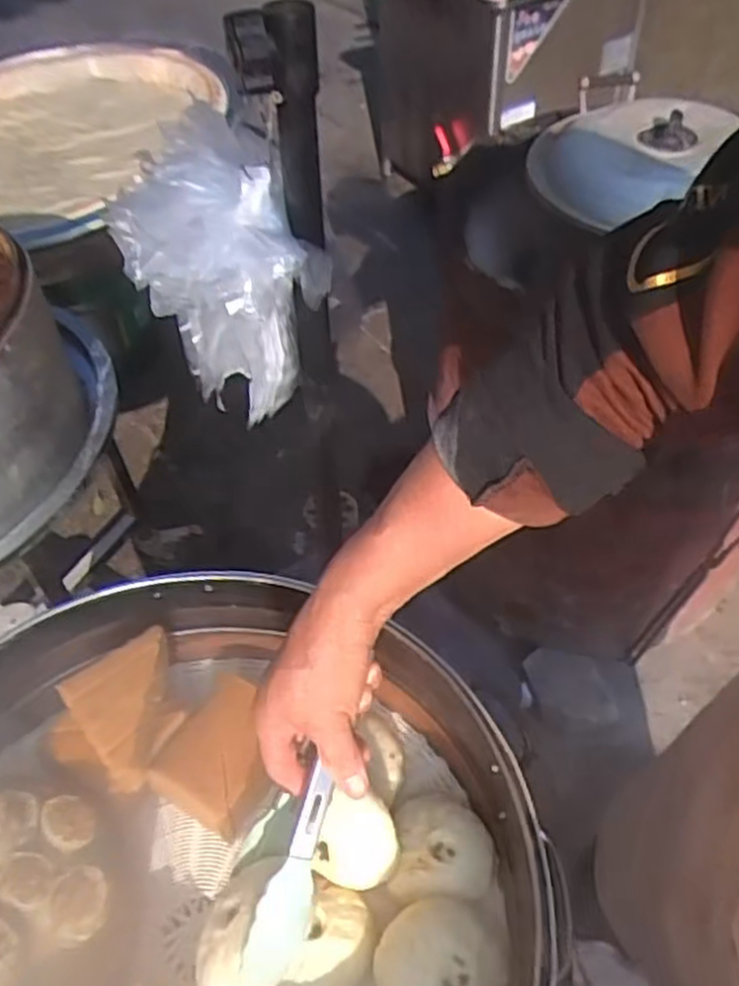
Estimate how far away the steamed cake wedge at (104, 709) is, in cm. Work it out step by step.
Edges: (147, 630), (132, 792)
Actual span ≈ 13.4 cm
Span in the image = √((147 - 132)² + (792 - 630)²) = 163 px
Focal length ≈ 780 px
Depth = focal length · actual span / span in the image = 780 · 13.4 / 163 = 64.1 cm
